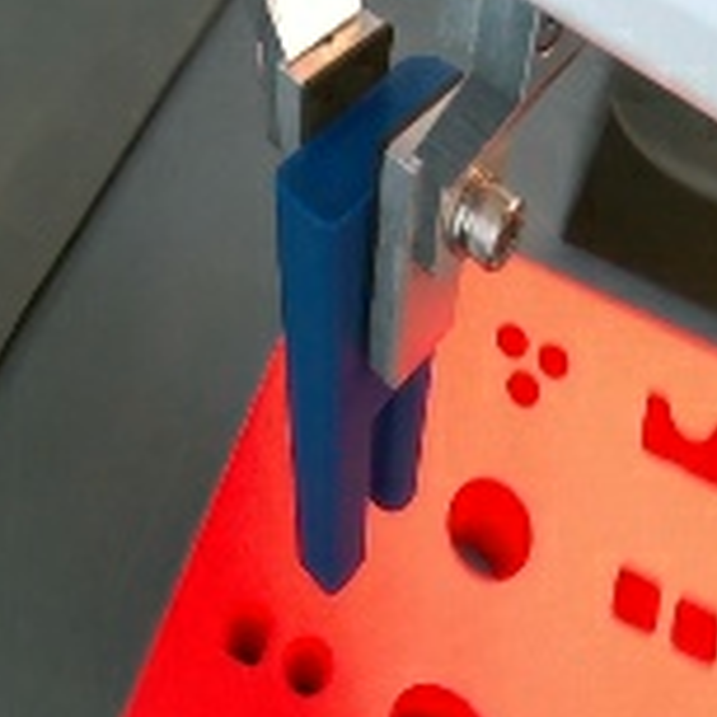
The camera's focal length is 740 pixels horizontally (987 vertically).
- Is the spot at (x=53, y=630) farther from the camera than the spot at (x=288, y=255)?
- yep
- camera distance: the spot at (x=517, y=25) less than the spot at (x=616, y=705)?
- yep
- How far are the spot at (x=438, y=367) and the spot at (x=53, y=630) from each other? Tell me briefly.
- roughly 19.3cm
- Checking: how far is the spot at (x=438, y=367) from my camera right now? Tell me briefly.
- The camera is 33.5cm from the spot at (x=438, y=367).
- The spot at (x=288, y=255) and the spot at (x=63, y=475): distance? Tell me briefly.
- I'd say 25.7cm.
